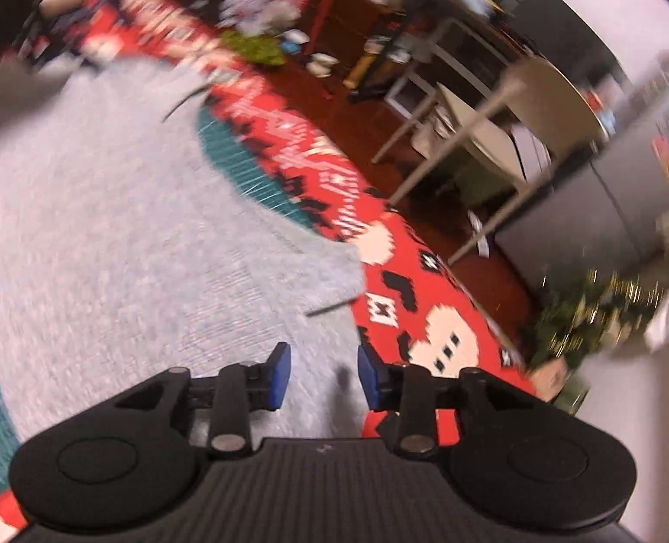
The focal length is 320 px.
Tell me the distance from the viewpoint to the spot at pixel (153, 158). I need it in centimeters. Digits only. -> 19.1
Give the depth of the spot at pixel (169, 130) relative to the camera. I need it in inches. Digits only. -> 8.2
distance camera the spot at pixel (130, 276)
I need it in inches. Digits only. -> 6.0
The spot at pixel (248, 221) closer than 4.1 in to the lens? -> nope
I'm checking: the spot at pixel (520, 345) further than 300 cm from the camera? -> nope
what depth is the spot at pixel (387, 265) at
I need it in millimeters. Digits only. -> 263
